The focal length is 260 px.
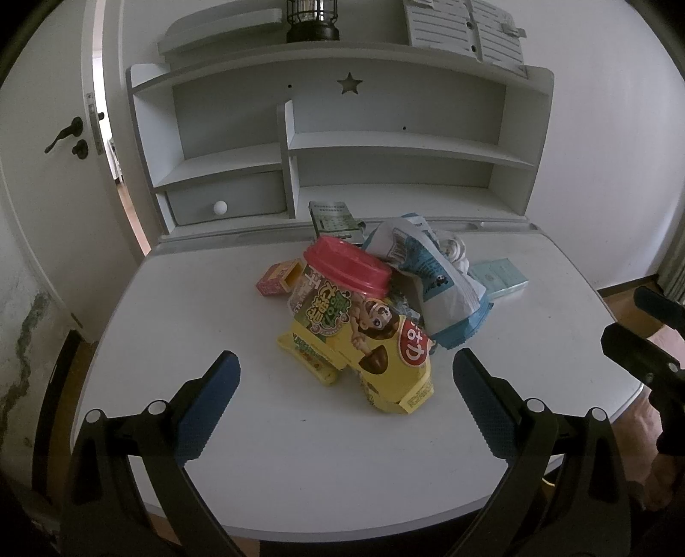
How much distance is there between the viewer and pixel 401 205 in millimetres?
492

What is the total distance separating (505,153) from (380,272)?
47.8 cm

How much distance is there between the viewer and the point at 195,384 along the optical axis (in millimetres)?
77

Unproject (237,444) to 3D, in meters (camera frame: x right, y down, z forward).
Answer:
(-0.093, 0.145, 0.183)

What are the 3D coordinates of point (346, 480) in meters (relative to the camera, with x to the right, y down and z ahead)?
(0.003, 0.161, 0.165)

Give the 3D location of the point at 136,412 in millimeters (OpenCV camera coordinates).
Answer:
(-222, 144, 189)

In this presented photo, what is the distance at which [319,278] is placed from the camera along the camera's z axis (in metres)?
0.22

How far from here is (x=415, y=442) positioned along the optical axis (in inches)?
7.38

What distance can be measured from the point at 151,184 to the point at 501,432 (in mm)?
545

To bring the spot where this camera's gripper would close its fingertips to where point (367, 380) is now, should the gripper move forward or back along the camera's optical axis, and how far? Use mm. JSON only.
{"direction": "forward", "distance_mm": 71}

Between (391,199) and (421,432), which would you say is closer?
(421,432)

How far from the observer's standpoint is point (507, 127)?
0.45 metres

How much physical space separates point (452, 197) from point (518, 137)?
0.23 m

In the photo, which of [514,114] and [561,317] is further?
[514,114]

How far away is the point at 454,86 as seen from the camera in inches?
16.50

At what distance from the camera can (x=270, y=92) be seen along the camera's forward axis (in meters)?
0.41

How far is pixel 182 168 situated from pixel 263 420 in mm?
484

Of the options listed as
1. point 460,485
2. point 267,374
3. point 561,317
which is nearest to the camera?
point 460,485

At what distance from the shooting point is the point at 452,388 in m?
0.22

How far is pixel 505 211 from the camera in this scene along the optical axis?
499 millimetres

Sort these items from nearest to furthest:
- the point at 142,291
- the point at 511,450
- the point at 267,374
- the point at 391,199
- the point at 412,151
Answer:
the point at 511,450, the point at 267,374, the point at 142,291, the point at 412,151, the point at 391,199

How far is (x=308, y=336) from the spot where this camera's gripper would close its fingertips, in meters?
0.10

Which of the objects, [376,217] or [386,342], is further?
[376,217]

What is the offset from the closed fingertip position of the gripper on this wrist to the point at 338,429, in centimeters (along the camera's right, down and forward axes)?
(-0.4, 9.5, 6.9)

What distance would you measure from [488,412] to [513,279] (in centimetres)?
31.5

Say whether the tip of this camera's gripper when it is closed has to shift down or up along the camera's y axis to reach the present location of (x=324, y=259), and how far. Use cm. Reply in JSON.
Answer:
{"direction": "up", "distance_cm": 5.0}

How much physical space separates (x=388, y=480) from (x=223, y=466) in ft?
0.46
